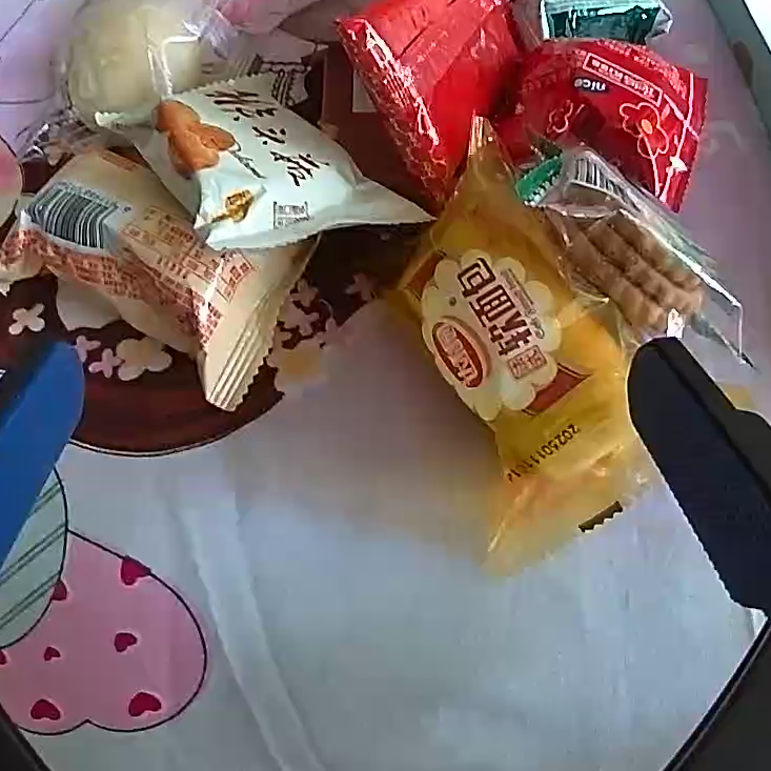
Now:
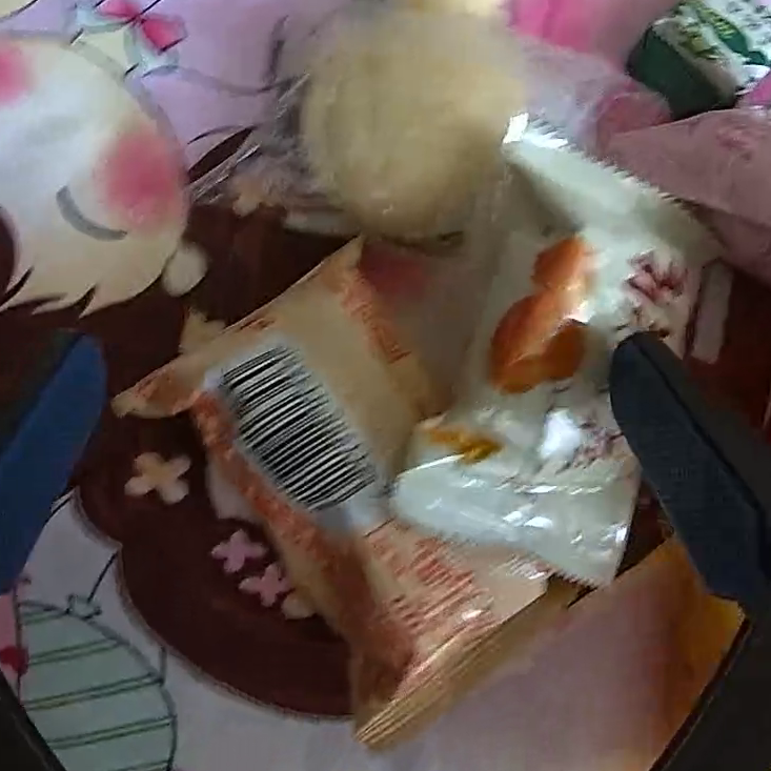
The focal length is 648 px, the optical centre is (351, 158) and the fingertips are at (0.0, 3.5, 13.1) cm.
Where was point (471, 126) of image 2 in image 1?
[140, 42]
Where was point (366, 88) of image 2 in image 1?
[84, 52]
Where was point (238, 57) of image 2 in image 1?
[31, 83]
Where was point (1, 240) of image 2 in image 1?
out of view
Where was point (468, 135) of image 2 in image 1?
[140, 47]
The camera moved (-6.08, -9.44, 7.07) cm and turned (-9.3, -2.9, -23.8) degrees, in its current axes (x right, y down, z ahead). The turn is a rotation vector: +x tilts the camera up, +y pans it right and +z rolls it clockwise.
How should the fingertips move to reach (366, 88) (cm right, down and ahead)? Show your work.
Same point in image 1: (84, 52)
Lens distortion: too large to triangulate
Depth by eye: about 14.3 cm
Right of the camera = (x - centre x) * depth / focal length = (366 - 351) * 14.3 / 648 = 0.3 cm
Down from the camera = (y - centre y) * depth / focal length = (88 - 158) * 14.3 / 648 = -1.5 cm
From the fingertips = (right, down, depth) - fingertips = (0.3, -1.5, 14.3) - (0.0, 3.5, 13.1) = (0.3, -5.0, 1.2) cm
Would the fingertips close on that exact spot? no
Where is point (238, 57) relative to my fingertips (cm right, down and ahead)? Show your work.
Same point in image 1: (31, 83)
Lens distortion: too large to triangulate
Depth by eye: about 17.6 cm
Right of the camera = (x - centre x) * depth / focal length = (238 - 351) * 17.6 / 648 = -3.1 cm
Down from the camera = (y - centre y) * depth / focal length = (57 - 158) * 17.6 / 648 = -2.7 cm
From the fingertips = (right, down, depth) - fingertips = (-3.1, -2.7, 17.6) - (0.0, 3.5, 13.1) = (-3.1, -6.2, 4.5) cm
Would the fingertips close on that exact spot? no
